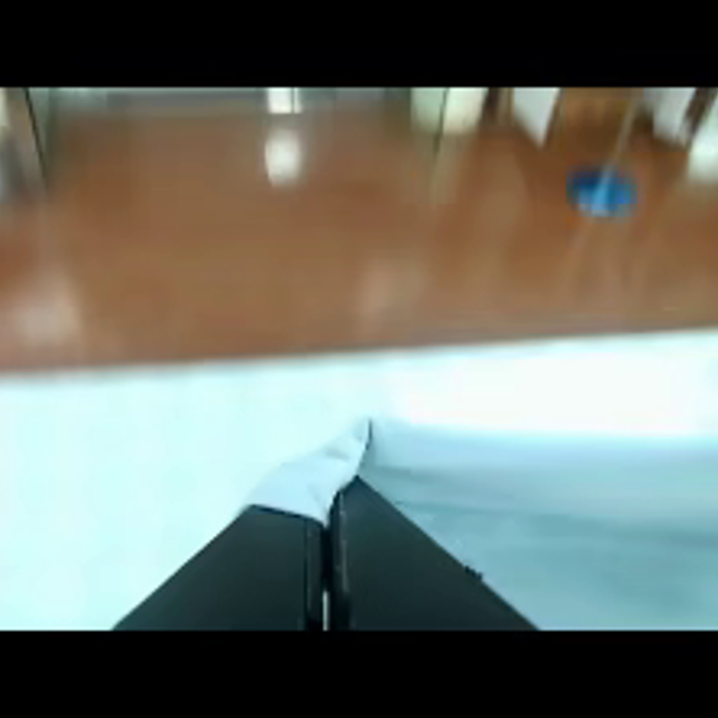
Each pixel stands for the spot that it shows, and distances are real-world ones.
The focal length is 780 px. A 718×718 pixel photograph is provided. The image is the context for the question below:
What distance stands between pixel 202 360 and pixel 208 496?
0.198m

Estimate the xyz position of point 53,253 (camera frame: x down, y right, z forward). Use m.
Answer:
(-0.140, -0.407, 1.026)

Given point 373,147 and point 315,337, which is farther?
point 373,147

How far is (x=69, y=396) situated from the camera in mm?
857

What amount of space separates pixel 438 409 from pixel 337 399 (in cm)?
11.8

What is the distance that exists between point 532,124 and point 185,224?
2.219 ft

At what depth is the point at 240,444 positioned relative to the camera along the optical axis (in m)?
0.841

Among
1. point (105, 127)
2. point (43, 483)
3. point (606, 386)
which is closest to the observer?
point (43, 483)

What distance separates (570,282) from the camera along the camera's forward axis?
3.624ft

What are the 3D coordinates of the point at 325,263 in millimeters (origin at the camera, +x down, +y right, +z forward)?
(-132, -47, 1073)

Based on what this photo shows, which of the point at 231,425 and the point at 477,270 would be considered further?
the point at 477,270

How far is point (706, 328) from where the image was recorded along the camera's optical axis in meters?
1.071

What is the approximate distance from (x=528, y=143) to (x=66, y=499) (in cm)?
96.9

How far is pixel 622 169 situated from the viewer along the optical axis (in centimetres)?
132.4

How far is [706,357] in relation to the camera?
1.027 m

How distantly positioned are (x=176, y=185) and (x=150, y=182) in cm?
3.9

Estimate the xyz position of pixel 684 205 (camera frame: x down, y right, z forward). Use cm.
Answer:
(-24.9, 52.6, 127.9)

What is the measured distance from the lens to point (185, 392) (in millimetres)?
883

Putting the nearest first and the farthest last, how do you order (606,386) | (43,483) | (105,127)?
(43,483) < (606,386) < (105,127)

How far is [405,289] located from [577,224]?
1.075ft

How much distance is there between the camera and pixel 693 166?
136.6 centimetres

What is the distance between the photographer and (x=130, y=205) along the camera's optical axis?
1.116 metres
